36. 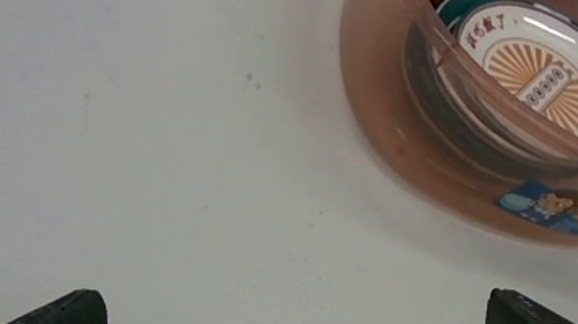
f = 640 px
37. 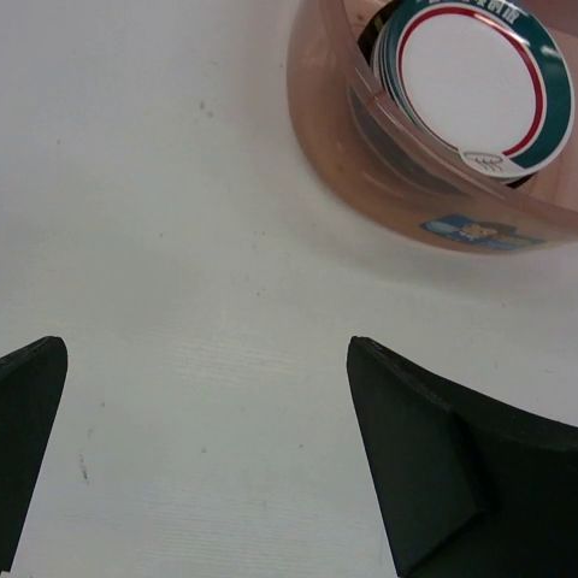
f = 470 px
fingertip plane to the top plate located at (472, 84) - 353 mm.
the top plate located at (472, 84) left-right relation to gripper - Right.
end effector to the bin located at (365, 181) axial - 280 mm.
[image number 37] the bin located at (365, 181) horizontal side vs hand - Right.
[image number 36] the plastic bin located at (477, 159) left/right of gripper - Right.
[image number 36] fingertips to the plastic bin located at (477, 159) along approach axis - 263 mm.
